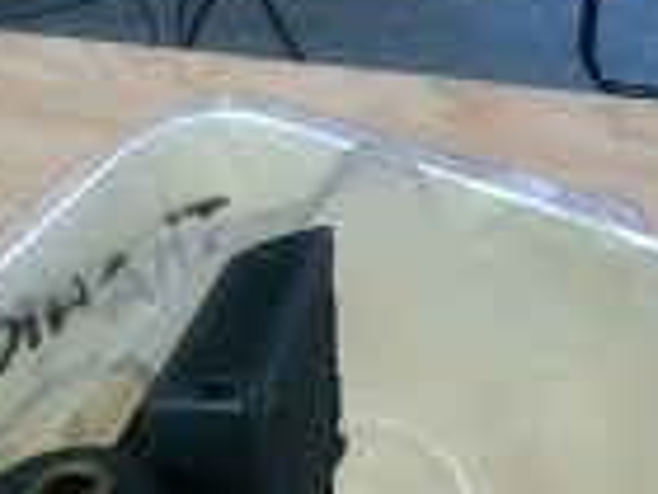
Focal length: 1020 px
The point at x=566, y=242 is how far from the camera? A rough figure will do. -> Roughly 22 centimetres from the viewpoint.
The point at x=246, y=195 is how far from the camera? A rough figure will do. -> Roughly 25 centimetres from the viewpoint.
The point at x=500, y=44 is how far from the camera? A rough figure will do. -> Roughly 143 centimetres from the viewpoint.
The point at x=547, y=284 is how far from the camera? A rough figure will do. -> Roughly 23 centimetres from the viewpoint.
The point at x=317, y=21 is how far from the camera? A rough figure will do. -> Roughly 153 centimetres from the viewpoint.
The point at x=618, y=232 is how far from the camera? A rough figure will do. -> Roughly 21 centimetres from the viewpoint.
